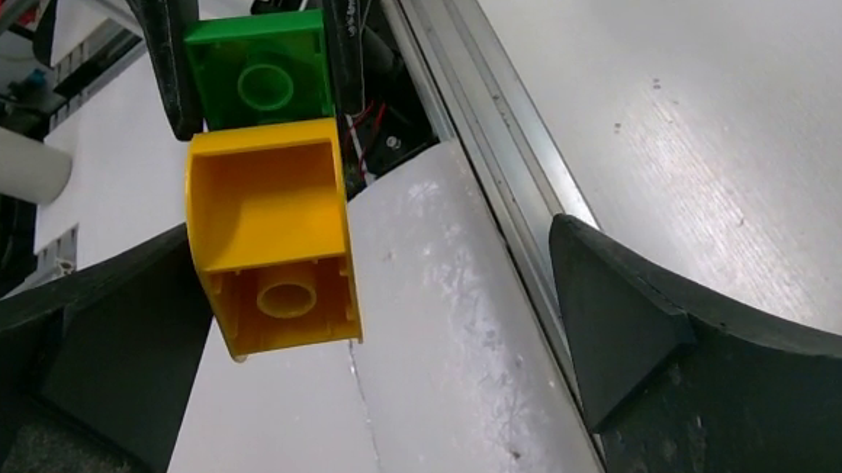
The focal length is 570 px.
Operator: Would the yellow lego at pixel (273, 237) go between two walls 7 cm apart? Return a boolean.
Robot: true
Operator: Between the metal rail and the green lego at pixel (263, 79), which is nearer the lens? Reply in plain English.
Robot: the green lego
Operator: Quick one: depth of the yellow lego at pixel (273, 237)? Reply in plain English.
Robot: It's roughly 11.8 cm from the lens.
